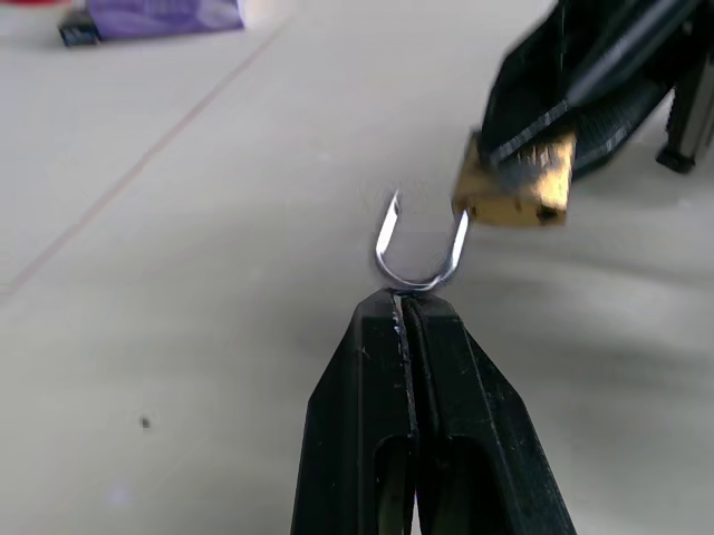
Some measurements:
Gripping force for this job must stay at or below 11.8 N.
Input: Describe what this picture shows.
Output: A closed black gripper touches the shackle of an open brass padlock, which another black gripper seems to hold above a pale surface.
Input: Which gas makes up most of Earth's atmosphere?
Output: Nitrogen makes up most of Earth's atmosphere.
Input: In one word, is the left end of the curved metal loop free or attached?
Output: Free
Input: What's the camera's distance to pixel column 528, row 173?
Output: 9.4 cm
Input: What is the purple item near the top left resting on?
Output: A pale, whitish surface
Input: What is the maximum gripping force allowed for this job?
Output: The maximum gripping force allowed is 11.8 N.
